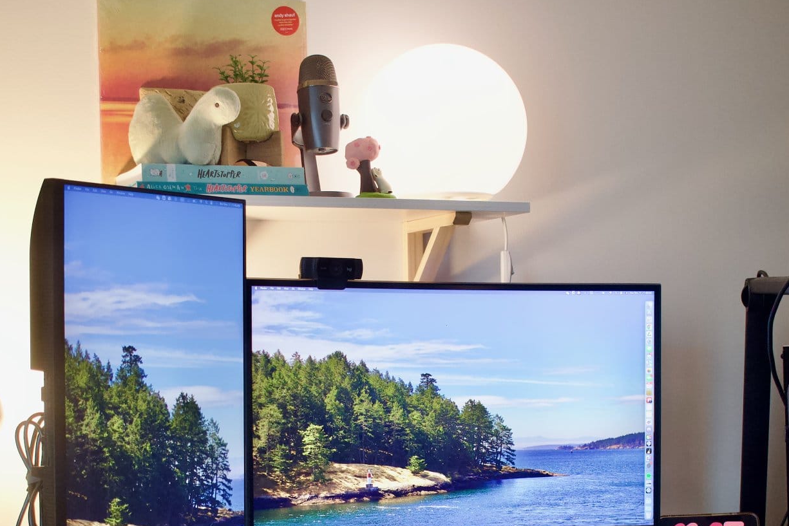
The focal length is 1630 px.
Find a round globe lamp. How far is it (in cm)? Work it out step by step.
Pixel: (445, 124)
Edges: (375, 76), (514, 172)
Span in pixels = √((514 − 375)² + (172 − 76)²) = 169 px
Real span ≈ 23.8 cm
Distance from the camera = focal length × real span / span in pixels = 1630 × 23.8 / 169 = 229.6 cm
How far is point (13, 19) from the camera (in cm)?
214.9
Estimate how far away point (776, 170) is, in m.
2.753
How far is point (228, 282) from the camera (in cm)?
205.9
